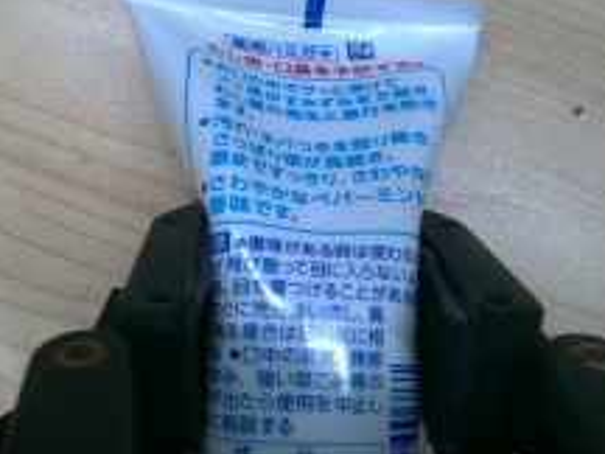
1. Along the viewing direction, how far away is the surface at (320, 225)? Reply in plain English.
The z-distance from the camera to the surface at (320, 225) is 8.4 centimetres.
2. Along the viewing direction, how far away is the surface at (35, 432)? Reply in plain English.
Relative to the camera, the surface at (35, 432) sits at a depth of 5.5 centimetres.
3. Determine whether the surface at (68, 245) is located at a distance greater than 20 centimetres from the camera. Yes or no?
No
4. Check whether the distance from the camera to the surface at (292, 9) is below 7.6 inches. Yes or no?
Yes
